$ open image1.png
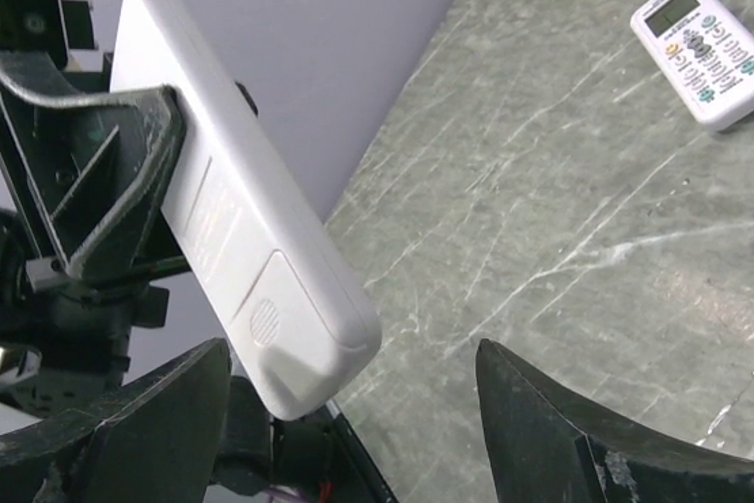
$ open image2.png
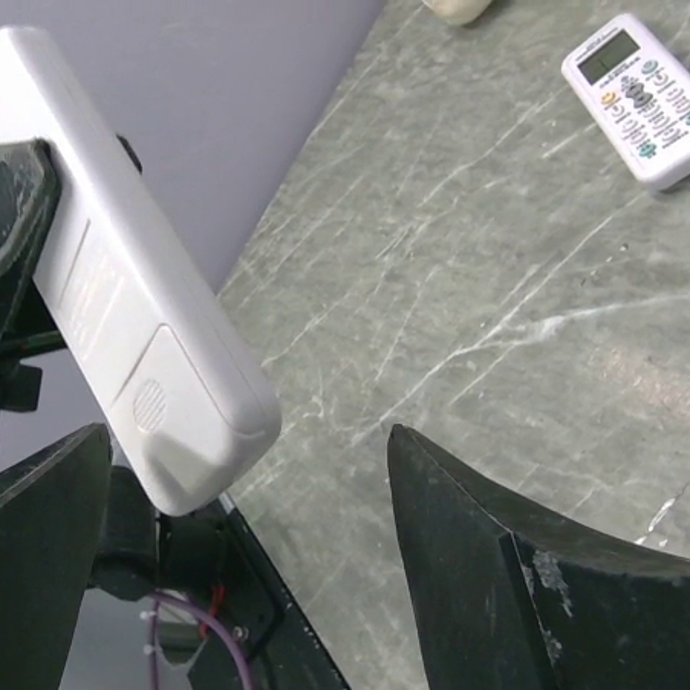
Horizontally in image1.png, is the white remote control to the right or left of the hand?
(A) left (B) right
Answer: (B) right
